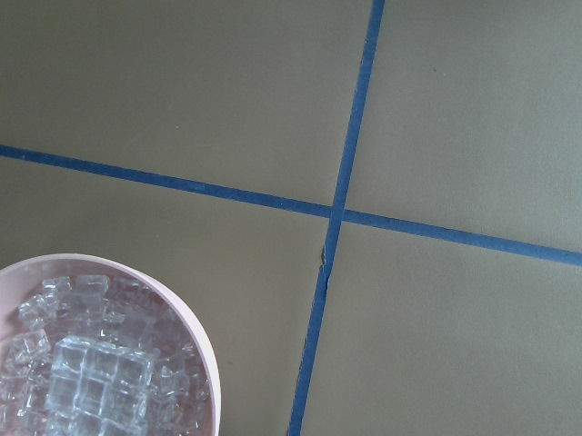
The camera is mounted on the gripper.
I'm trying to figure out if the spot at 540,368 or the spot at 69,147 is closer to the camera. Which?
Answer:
the spot at 540,368
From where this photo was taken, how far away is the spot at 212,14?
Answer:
around 37.9 centimeters
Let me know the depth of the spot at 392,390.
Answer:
around 33.9 centimeters
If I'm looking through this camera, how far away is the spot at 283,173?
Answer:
around 36.1 centimeters
